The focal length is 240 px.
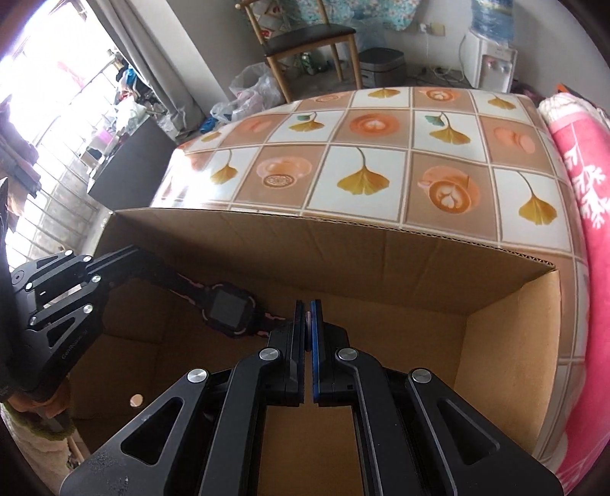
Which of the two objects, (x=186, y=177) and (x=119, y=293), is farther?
(x=186, y=177)

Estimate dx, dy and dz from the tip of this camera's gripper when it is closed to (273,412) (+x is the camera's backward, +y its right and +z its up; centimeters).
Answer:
(-5.2, -3.7, -11.5)

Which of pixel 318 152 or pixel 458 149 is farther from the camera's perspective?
pixel 318 152

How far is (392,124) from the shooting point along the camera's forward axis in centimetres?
28.0

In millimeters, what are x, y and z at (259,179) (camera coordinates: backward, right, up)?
(-300, -70, 95)

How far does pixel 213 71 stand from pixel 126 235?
138.4 centimetres

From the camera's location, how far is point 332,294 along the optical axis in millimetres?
213

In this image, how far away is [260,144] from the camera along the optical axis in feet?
1.097

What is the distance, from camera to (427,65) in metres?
1.019

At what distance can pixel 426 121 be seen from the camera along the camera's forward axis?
10.38 inches

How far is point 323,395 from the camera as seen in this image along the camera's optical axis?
6.6 centimetres

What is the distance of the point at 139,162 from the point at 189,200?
1.082 m

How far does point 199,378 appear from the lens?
0.208 ft

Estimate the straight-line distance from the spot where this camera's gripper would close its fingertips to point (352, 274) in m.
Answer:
0.047

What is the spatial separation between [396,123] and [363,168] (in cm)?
10.0

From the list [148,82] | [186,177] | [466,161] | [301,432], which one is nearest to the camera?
[301,432]

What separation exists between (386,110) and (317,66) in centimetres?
139.5

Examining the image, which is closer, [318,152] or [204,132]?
[318,152]

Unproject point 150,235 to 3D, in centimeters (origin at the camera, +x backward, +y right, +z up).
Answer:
(-20.1, -16.7, 1.6)

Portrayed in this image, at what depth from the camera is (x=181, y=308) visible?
0.816ft

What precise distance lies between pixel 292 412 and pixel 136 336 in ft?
0.610

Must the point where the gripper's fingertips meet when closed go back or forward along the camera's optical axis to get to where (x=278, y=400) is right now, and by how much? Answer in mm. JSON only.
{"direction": "back", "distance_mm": 62}

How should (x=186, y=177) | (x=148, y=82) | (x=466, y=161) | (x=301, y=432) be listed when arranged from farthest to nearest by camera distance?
1. (x=148, y=82)
2. (x=186, y=177)
3. (x=466, y=161)
4. (x=301, y=432)

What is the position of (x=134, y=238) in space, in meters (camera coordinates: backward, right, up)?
(-0.188, -0.179, 0.012)

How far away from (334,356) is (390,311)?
131 mm

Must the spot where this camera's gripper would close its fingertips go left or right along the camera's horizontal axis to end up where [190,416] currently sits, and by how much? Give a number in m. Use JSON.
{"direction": "left", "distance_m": 0.035}

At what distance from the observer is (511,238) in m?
0.172
